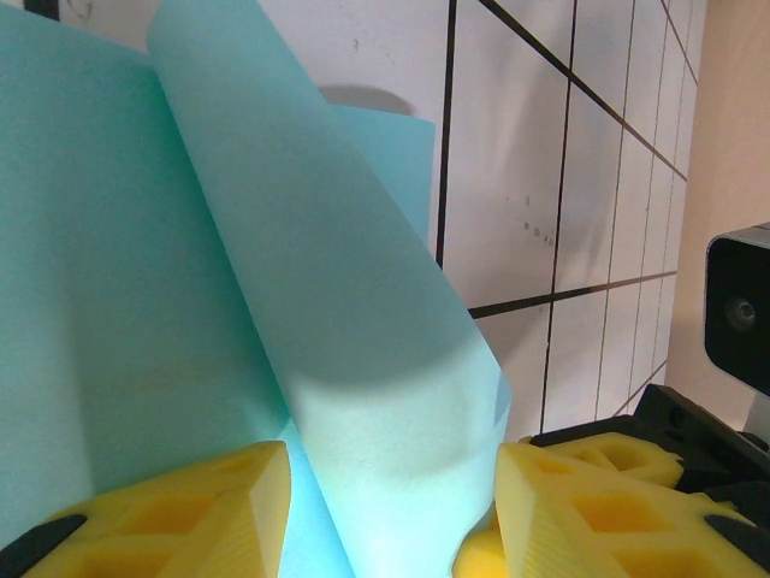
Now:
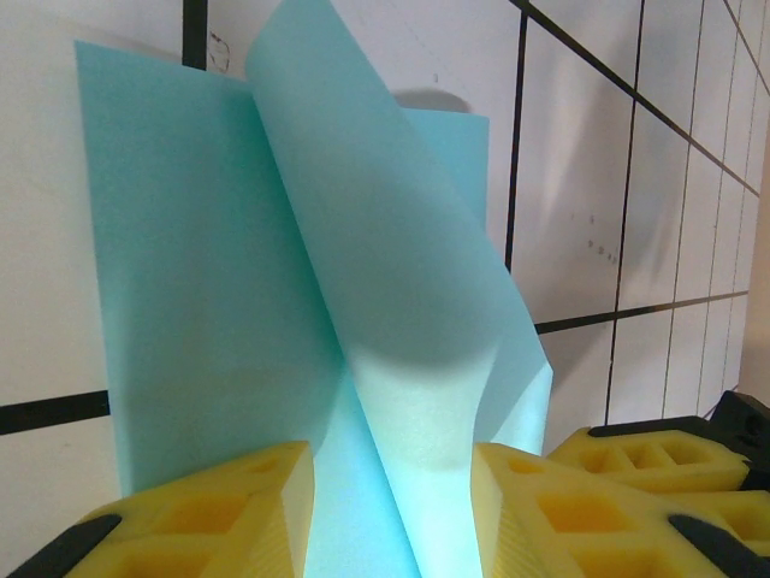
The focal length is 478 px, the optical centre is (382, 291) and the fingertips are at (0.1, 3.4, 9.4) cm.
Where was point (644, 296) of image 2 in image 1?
[580, 279]
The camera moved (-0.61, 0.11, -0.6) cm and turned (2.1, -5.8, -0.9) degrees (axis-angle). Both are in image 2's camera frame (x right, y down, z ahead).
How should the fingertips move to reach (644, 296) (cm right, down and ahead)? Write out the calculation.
Match in image 1: (580, 279)
Lens distortion: small
Corrected for the turn = (580, 279) rotated by (-2.1, 5.8, 0.9) degrees = (639, 300)
Disparity in x = 639 - 644 = -5 px, too small to triangulate
Estimated depth ≈ 24.8 cm
Right of the camera = (x - centre x) * depth / focal length = (644 - 382) * 24.8 / 478 = 13.6 cm
Down from the camera = (y - centre y) * depth / focal length = (296 - 291) * 24.8 / 478 = 0.3 cm
From the fingertips = (right, down, depth) - fingertips = (13.6, 0.3, 24.8) - (0.1, 3.4, 9.4) = (13.5, -3.1, 15.4) cm
Between the fingers? no
